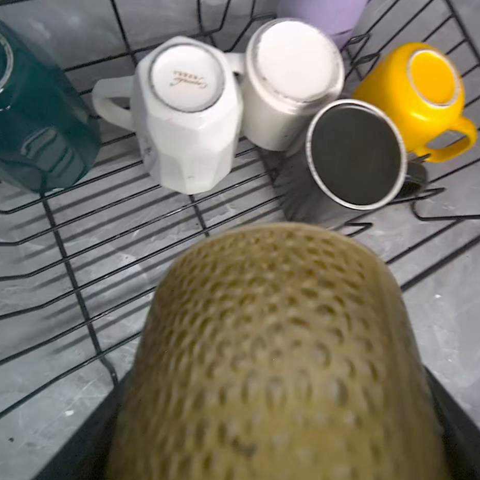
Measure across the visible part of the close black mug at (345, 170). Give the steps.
True size ≈ 7.7 cm
Opposite edges: (321, 109), (363, 214)
Apparent size = sqrt((363 - 321)^2 + (214 - 109)^2) = 113 px
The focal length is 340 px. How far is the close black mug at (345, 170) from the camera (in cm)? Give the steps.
Distance = focal length * true size / apparent size = 340 * 7.7 / 113 = 23.2 cm
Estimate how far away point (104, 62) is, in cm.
34.5
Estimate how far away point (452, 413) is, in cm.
7.9
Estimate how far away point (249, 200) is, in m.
0.35
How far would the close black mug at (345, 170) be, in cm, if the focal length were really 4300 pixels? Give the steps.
Distance = focal length * true size / apparent size = 4300 * 7.7 / 113 = 293.0 cm
